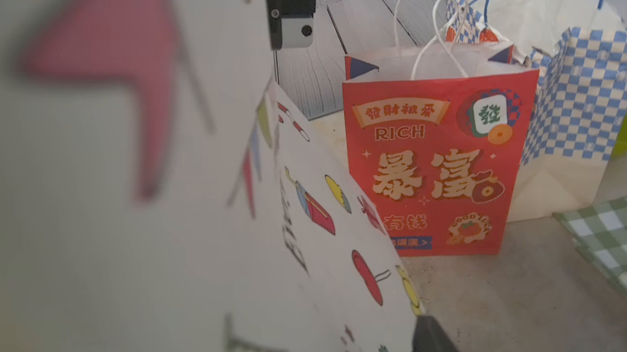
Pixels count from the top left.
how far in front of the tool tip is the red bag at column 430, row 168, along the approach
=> 284 mm
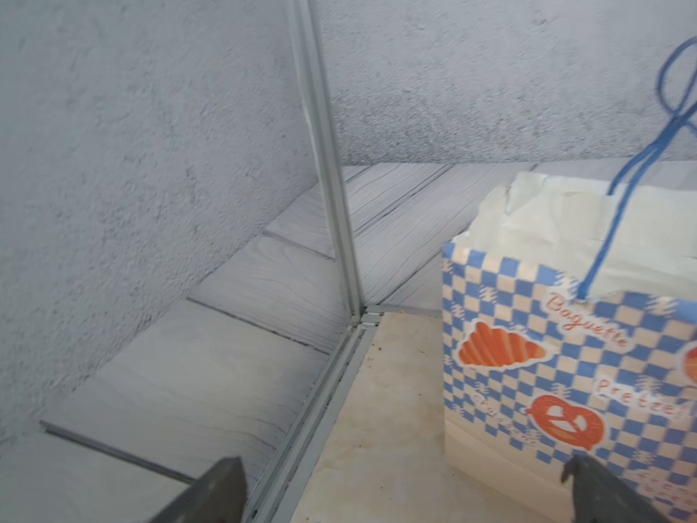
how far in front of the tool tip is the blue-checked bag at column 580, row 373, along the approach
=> 90 mm
